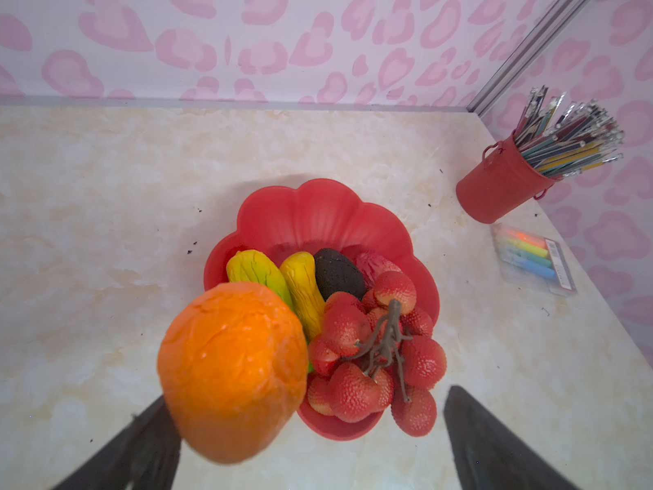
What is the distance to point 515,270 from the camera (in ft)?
1.545

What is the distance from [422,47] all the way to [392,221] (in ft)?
1.144

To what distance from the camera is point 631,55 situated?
0.487 meters

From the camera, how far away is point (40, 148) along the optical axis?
29.1 centimetres

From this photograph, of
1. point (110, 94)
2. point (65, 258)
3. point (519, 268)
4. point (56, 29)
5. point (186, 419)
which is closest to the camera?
point (186, 419)

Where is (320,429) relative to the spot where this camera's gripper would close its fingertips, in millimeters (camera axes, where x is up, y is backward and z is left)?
(-91, -131, 1)

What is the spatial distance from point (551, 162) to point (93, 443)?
1.906ft

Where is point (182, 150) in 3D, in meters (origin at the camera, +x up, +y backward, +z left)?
(0.116, -0.351, 0.190)

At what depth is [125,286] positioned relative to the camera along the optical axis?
0.265 m

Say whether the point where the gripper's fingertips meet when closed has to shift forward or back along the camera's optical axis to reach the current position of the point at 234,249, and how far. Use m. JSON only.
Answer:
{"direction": "forward", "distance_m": 0.181}

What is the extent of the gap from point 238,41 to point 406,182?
1.056ft

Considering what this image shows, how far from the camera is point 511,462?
6.5 centimetres

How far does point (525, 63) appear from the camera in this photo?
1.964 feet

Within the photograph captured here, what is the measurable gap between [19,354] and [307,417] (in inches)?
9.65

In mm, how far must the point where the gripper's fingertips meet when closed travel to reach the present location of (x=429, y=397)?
177

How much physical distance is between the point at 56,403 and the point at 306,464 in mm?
217

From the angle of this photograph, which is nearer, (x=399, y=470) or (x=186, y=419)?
(x=186, y=419)

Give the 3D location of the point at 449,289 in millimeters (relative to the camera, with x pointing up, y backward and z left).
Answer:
(-60, -406, -177)

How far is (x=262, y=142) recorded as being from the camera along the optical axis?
0.404 metres

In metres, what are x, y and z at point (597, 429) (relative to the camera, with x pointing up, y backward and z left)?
(-0.234, -0.389, -0.366)

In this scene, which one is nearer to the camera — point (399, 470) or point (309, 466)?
point (309, 466)

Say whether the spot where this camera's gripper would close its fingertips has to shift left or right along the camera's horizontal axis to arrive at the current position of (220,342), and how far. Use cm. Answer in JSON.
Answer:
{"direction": "left", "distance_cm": 2.5}

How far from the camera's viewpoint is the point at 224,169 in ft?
1.186

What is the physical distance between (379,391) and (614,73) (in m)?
0.676

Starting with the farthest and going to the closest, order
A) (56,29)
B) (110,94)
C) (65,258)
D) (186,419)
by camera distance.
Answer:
(110,94) → (56,29) → (65,258) → (186,419)

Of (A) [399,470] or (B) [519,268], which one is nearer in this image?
(A) [399,470]

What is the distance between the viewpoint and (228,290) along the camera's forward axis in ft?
0.288
